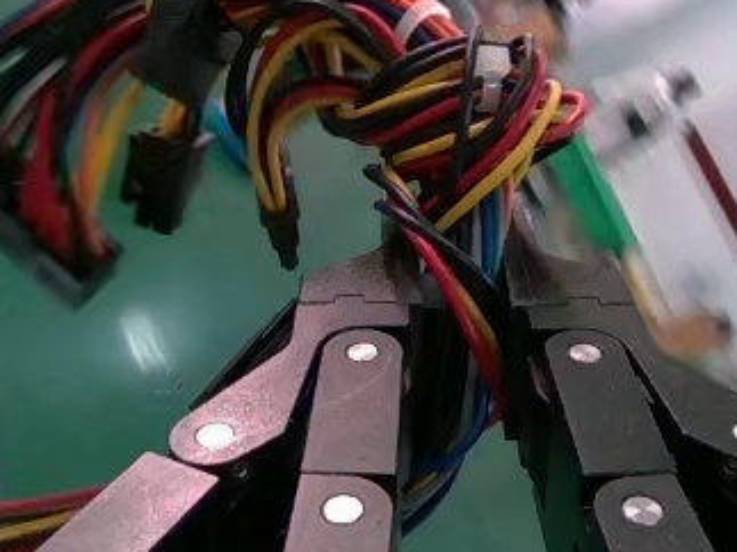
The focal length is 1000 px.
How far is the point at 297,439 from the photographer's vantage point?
0.104 metres

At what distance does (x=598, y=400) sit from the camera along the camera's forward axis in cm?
10.3

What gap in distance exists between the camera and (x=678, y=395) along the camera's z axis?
0.106 m

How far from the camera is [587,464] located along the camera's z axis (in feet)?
0.306

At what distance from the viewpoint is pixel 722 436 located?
100mm

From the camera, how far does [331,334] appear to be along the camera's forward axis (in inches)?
4.69

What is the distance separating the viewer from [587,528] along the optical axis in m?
0.089

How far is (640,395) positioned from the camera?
0.105m
